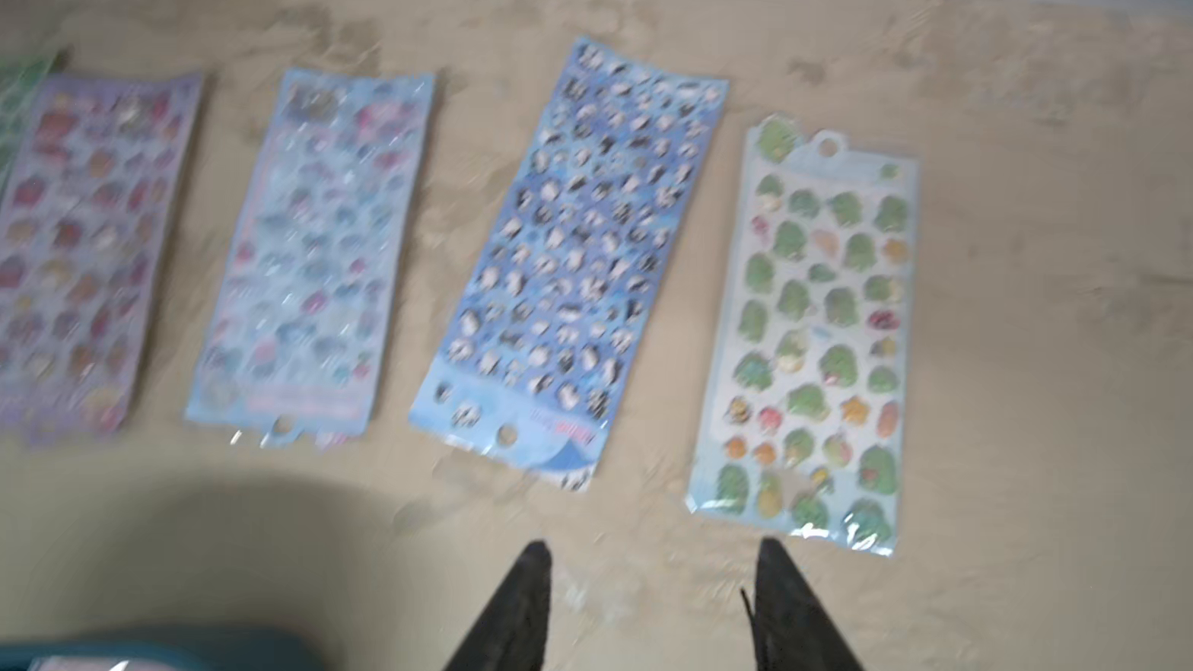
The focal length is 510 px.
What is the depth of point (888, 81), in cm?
30.4
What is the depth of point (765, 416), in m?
0.254
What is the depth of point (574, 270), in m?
0.276
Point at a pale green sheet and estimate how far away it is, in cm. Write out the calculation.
Pixel: (812, 326)
Edge pixels: (788, 534), (852, 149)
Size in pixels = √((852 − 788)² + (534 − 149)²) = 390 px
Actual size ≈ 19.4 cm
Distance = focal length × actual size / size in pixels = 510 × 19.4 / 390 = 25.4 cm
